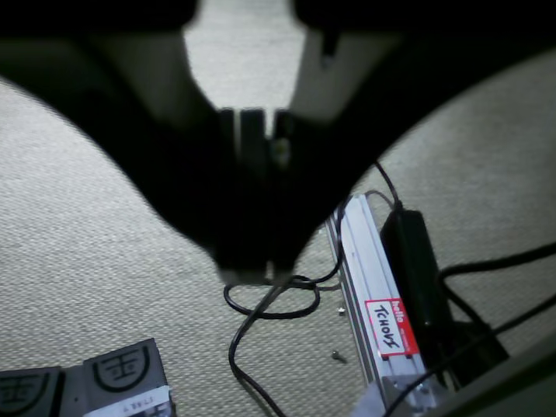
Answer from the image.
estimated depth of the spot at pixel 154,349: 52.2 cm
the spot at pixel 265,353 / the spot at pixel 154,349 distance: 14.8 cm
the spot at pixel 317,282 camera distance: 63.6 cm
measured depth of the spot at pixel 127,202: 68.5 cm
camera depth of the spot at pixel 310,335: 58.3 cm
